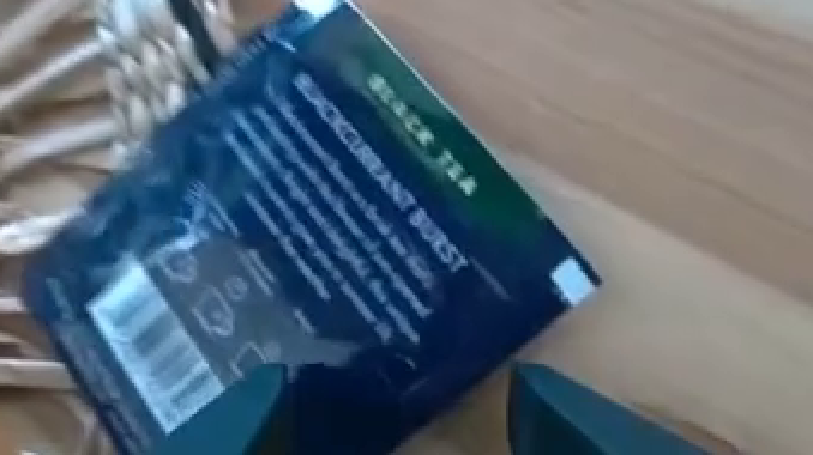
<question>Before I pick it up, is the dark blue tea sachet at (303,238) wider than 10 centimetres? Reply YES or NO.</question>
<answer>NO</answer>
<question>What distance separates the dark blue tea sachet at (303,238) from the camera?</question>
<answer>11.9 centimetres</answer>
